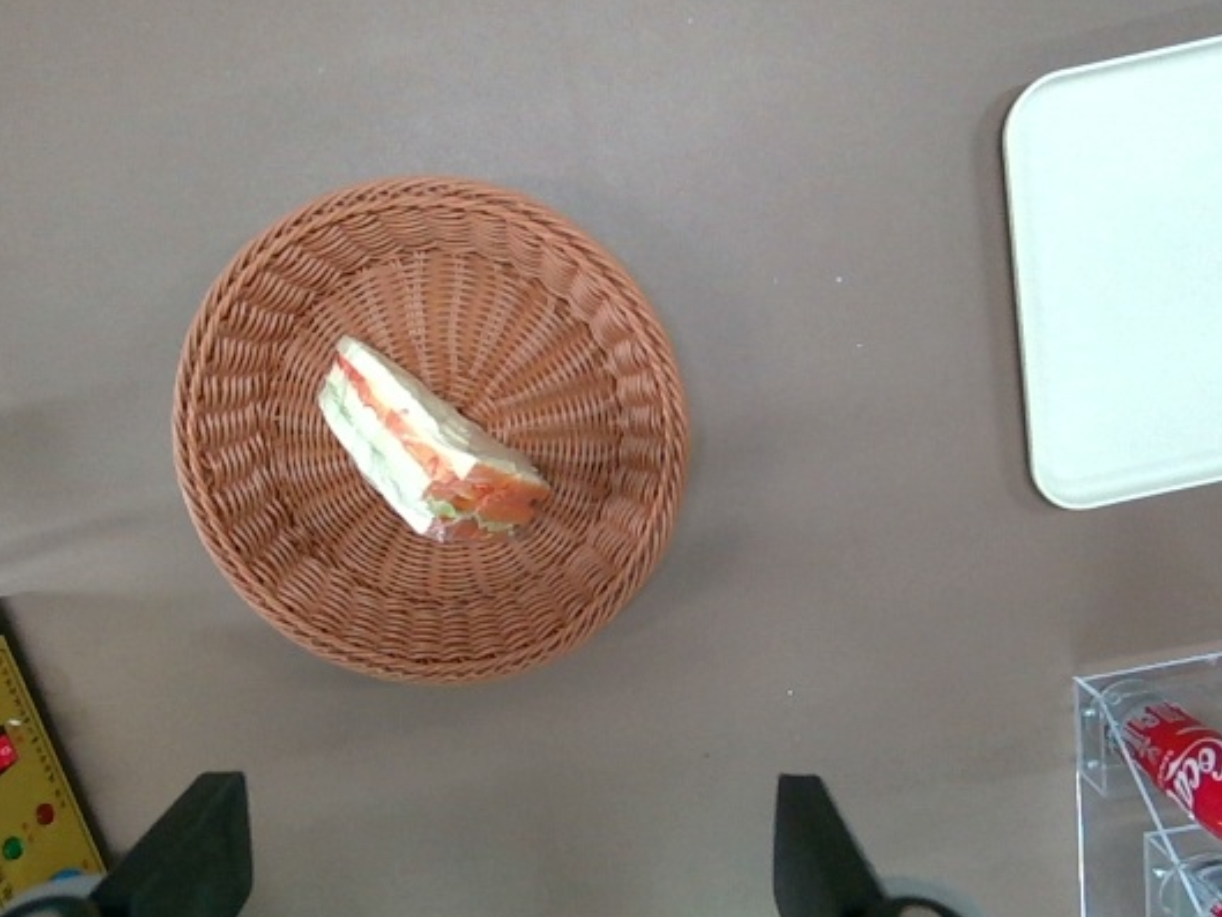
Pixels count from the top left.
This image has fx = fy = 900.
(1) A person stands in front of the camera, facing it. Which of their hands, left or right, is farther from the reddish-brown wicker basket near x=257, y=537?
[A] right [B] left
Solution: B
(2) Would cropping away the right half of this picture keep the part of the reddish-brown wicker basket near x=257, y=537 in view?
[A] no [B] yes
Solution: B
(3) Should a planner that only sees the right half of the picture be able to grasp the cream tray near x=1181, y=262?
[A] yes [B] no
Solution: A
